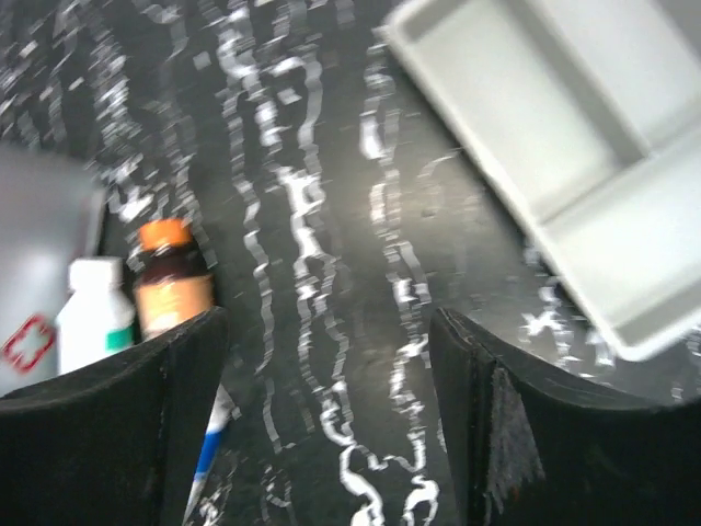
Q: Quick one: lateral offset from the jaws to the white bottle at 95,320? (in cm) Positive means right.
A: -16.0
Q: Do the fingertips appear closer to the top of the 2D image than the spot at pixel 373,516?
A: yes
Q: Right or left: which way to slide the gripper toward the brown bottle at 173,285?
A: left
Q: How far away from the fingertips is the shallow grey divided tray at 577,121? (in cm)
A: 21.1
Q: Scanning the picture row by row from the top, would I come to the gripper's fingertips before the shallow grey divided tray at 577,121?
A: no
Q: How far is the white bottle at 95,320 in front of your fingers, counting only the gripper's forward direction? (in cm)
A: 7.4
